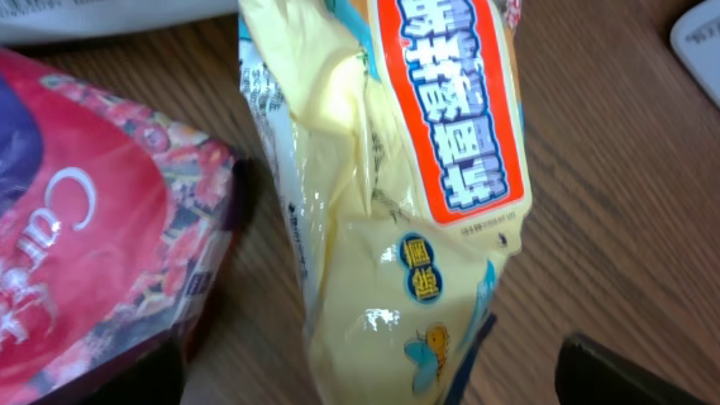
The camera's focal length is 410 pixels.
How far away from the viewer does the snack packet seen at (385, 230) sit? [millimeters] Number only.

123

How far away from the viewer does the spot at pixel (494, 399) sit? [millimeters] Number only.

218

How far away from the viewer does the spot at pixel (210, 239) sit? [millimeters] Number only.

147

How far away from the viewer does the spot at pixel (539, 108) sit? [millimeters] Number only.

227

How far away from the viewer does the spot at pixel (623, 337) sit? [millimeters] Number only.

232

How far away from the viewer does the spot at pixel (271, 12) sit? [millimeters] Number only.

121

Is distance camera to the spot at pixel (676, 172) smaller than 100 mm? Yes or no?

no

